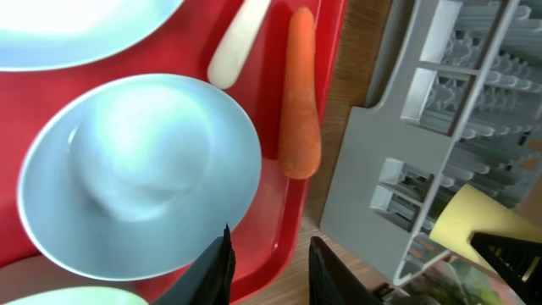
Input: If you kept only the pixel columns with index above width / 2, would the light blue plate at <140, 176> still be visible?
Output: No.
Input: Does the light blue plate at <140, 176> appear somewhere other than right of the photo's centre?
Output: Yes.
